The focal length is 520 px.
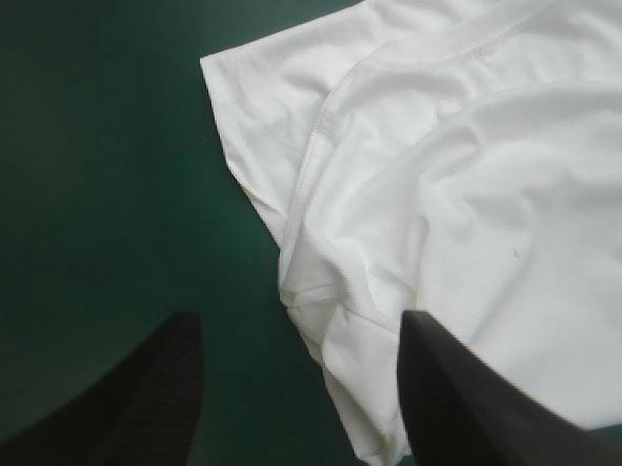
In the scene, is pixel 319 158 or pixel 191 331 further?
pixel 319 158

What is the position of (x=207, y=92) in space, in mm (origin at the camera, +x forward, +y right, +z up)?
(368, -74, 101)

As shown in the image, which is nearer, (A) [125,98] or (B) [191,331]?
(B) [191,331]

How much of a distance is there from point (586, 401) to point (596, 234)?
0.349ft

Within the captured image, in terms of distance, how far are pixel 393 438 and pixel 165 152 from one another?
0.778ft

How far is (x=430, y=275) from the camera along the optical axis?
1.144 feet

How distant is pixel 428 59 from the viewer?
0.363m

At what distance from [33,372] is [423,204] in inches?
11.05

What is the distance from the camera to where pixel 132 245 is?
1.172 feet

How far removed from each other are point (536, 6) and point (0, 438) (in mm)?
466

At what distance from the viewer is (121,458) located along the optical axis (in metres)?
0.070

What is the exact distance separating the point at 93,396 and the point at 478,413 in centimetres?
5.8

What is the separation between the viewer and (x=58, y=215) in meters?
0.361

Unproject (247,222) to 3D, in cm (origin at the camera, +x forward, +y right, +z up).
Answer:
(35.7, -4.4, 0.7)

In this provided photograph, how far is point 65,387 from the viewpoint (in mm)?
348

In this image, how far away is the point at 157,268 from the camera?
35.5 cm

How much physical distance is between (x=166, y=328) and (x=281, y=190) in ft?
0.835

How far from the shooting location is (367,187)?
1.120 feet

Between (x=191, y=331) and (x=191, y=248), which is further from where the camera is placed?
(x=191, y=248)

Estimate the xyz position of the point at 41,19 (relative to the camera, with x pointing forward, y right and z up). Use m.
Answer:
(0.378, -0.199, 0.158)

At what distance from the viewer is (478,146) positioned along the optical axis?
34.9 cm
